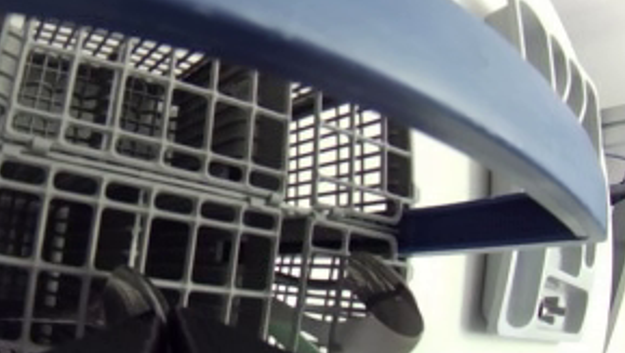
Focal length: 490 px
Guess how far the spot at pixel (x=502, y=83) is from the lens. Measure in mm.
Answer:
60 mm
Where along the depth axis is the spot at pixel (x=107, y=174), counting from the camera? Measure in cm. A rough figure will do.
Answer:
12 cm
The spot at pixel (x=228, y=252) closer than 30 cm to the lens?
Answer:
Yes
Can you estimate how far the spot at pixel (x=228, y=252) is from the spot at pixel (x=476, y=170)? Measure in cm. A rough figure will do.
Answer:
38 cm
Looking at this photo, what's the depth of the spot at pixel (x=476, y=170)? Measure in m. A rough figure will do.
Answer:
0.47 m
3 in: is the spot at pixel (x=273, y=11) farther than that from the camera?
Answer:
No
